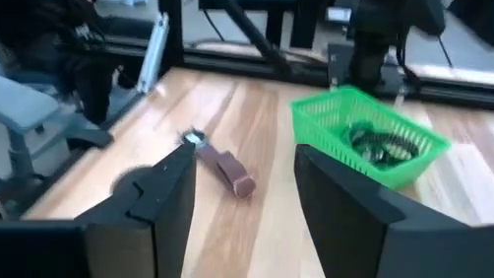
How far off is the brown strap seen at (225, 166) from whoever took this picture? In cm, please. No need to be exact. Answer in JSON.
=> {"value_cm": 36}
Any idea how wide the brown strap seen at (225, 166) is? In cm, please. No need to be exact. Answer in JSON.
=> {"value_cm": 3}
